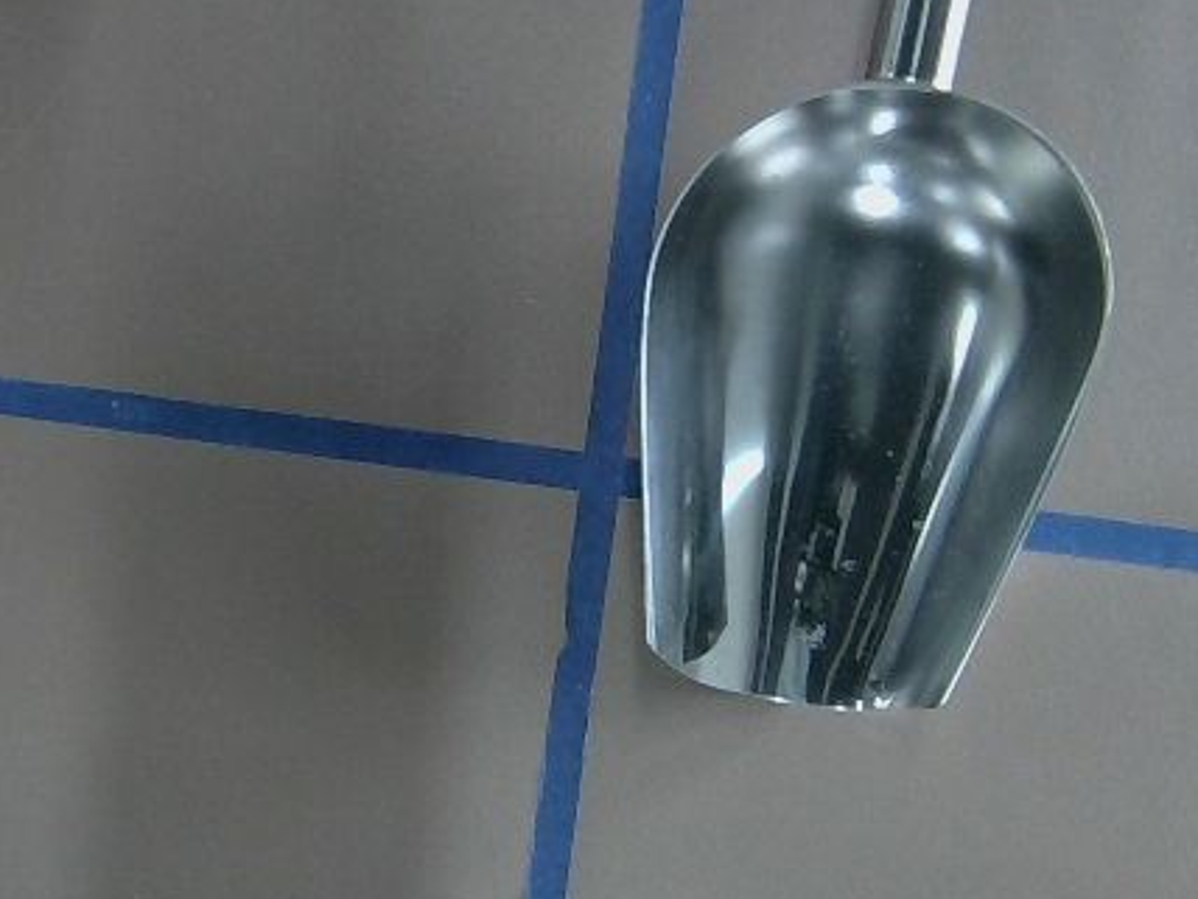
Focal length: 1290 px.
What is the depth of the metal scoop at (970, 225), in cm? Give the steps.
Real size: about 8.5 cm
Opposite edges: (720, 151), (1109, 266)
Size in pixels = sqrt((1109 - 720)^2 + (266 - 151)^2) = 406 px
Depth = focal length * real size / size in pixels = 1290 * 8.5 / 406 = 27.0 cm
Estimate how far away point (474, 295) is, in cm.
32.9
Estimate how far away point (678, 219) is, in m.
0.279
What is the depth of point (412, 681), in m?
0.330
